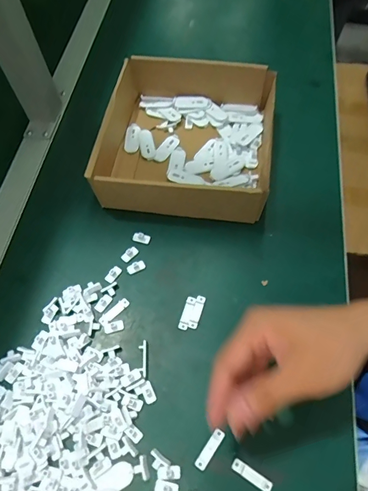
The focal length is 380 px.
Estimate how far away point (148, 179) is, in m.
0.45
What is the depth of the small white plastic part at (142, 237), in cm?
44.9
